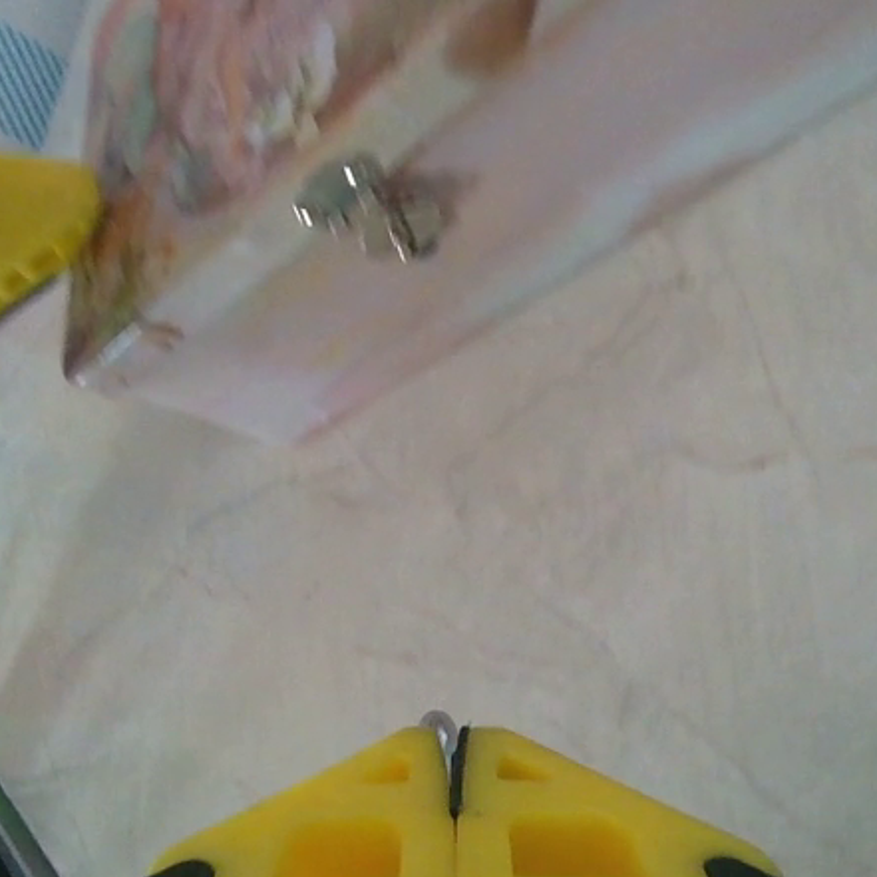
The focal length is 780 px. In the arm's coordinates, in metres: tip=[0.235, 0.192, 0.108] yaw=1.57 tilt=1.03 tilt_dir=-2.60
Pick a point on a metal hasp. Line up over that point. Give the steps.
Metal hasp: pixel (392, 217)
Spot straight below the gripper: (758, 771)
Gap right in the picture ~ -0.045 m
Gap up in the picture ~ 0.127 m
Picture right, in the arm's axes = (cos(yaw), sin(yaw)) = (cos(1.57), sin(1.57)) = (0.001, 1.000)
Picture up, in the arm's axes = (-sin(yaw), cos(yaw)) = (-1.000, 0.001)
Move = gap right * picture right + gap up * picture up = -0.045 * (0.001, 1.000) + 0.127 * (-1.000, 0.001) = (-0.127, -0.045) m
New position = tip + move = (0.235, 0.192) + (-0.127, -0.045) = (0.108, 0.147) m
Distance to move = sqrt((-0.127)**2 + (-0.045)**2) = 0.135 m
Lined up to begin with (within 0.02 m)? 0.135 >= 0.02, so no
